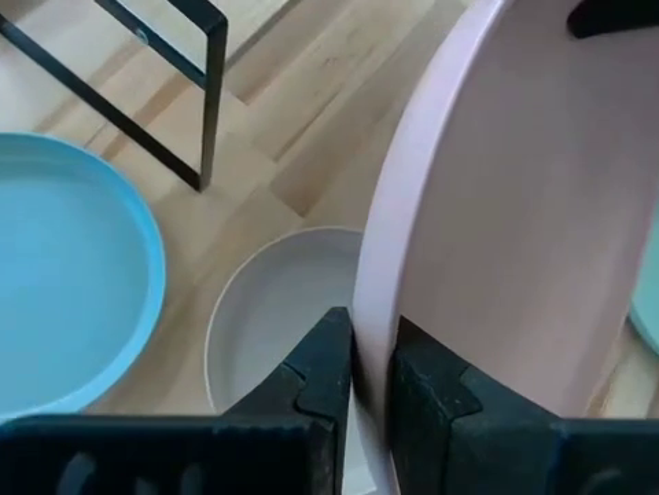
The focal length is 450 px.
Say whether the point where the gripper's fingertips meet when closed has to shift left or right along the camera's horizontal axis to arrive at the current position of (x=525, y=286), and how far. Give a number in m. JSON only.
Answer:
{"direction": "right", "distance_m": 0.064}

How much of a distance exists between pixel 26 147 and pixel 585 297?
335 mm

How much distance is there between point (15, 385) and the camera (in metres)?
0.27

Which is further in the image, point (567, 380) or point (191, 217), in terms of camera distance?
point (191, 217)

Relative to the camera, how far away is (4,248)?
0.932 feet

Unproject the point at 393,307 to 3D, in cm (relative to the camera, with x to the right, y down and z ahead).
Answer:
(1.2, 1.1, 8.2)

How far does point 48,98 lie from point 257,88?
0.15 metres

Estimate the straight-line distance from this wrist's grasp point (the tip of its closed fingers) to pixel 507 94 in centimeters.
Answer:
8.5

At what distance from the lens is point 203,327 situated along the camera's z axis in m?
0.31

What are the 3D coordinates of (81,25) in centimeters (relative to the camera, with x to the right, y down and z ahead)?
(-18.6, -16.7, 33.1)

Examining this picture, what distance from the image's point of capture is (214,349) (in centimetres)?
30.9

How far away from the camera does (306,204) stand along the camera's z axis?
35.5cm

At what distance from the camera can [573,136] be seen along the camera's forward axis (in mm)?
166

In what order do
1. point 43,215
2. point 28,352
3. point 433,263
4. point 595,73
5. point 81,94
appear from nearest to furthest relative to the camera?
point 433,263 < point 595,73 < point 28,352 < point 43,215 < point 81,94

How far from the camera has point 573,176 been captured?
17.2cm

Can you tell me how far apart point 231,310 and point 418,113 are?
0.851 ft

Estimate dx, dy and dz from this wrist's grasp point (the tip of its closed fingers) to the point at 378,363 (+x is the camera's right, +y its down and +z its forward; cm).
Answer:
(0.0, 0.2, -2.5)

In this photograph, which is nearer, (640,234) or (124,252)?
(640,234)

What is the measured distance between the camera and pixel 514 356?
0.535ft

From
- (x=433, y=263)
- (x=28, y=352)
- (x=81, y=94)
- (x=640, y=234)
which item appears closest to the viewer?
(x=433, y=263)

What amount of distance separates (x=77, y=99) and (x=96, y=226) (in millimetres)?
97

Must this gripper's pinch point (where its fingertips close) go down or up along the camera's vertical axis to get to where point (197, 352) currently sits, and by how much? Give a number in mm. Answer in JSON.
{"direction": "down", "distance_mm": 53}

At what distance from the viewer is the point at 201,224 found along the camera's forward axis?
12.86 inches

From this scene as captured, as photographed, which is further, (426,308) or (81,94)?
(81,94)

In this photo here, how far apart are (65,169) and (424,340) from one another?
0.30 m

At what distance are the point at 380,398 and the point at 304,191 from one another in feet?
0.93

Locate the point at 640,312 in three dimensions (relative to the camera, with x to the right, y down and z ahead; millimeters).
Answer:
(295, 62, 420)
